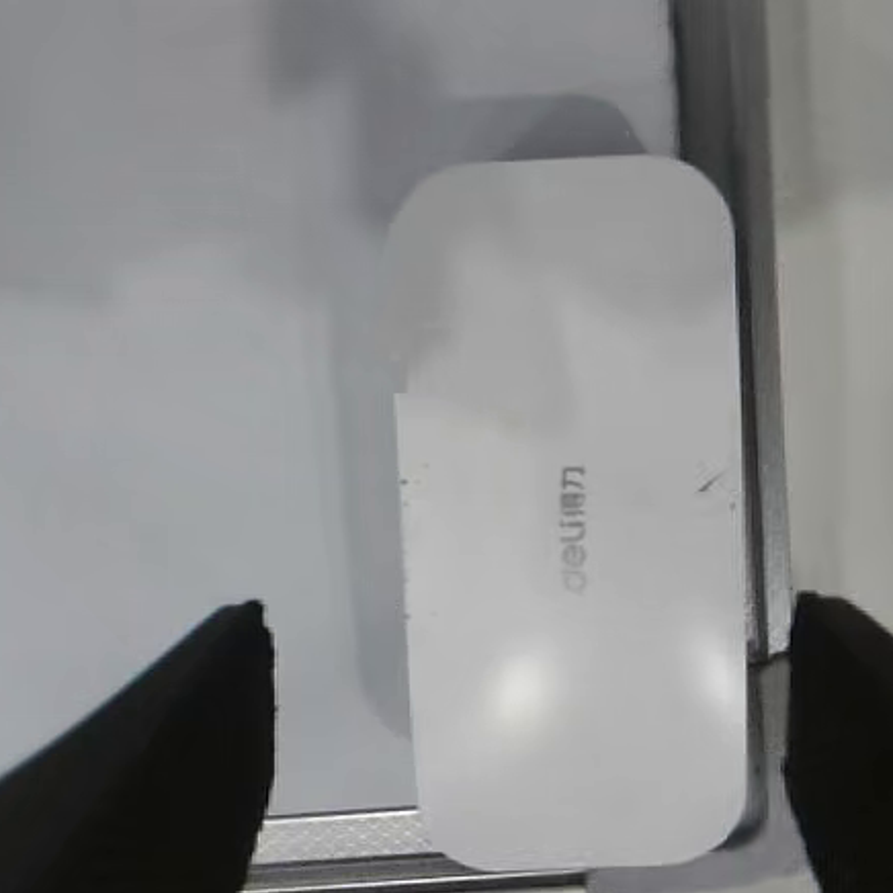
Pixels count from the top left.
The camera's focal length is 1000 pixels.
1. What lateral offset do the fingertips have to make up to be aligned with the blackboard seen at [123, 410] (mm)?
81 mm left, approximately.
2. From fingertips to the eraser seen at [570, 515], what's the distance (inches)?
approx 2.3 in
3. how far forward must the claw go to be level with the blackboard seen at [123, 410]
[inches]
It's 3.8 in.
